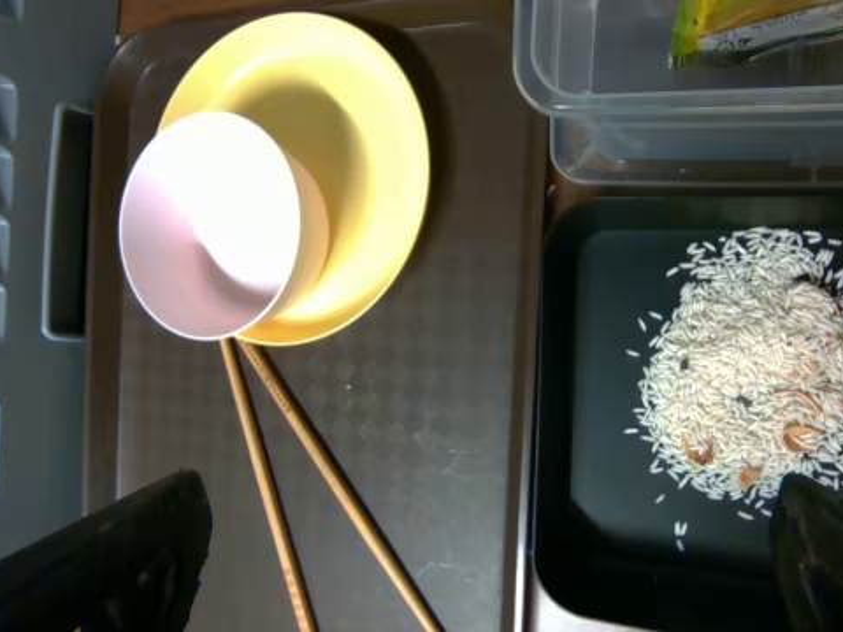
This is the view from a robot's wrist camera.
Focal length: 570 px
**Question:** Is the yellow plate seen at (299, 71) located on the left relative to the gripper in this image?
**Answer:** Yes

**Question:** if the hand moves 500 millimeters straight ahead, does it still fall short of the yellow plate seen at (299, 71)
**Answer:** No

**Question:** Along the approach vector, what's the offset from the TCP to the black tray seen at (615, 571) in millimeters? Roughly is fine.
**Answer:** 132 millimeters

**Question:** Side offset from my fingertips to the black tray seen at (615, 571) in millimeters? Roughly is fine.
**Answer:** 65 millimeters right

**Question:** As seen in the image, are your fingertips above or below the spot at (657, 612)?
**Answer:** Above

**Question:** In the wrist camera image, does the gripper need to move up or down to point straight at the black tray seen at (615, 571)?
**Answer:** Down

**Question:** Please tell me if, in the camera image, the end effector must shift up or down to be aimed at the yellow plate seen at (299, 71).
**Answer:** Up

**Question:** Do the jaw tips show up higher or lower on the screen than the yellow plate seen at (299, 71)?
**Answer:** Lower

